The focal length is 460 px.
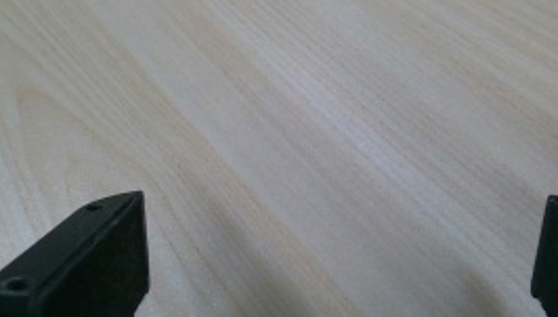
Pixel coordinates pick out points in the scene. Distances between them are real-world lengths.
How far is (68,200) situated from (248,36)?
0.261 ft

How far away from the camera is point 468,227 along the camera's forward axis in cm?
12.0

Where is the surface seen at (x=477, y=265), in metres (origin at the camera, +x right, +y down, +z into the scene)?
(0.052, 0.028, 0.116)

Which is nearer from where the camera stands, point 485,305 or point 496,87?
point 485,305

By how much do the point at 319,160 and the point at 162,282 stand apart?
0.185 feet

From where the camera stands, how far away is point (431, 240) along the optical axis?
120mm

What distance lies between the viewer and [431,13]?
15.5 cm

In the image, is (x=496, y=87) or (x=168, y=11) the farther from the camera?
(x=168, y=11)

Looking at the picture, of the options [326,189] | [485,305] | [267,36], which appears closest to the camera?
[485,305]

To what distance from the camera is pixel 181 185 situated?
138 mm

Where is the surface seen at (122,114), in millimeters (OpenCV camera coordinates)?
(-51, -14, 153)

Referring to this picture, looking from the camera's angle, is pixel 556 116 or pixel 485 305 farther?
pixel 556 116

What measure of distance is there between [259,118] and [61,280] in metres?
0.09

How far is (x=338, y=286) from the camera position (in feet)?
0.39

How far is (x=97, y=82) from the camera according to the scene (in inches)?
6.32

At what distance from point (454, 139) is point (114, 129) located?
10.7 centimetres

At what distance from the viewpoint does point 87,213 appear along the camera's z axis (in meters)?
0.08

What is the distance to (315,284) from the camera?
0.12 m

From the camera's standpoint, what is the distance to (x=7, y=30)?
178 millimetres

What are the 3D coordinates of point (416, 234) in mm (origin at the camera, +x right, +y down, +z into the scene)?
(37, 21, 122)

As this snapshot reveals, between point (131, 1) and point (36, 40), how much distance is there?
38mm

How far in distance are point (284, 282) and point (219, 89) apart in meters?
0.07

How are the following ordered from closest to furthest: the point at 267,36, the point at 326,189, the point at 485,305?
the point at 485,305, the point at 326,189, the point at 267,36
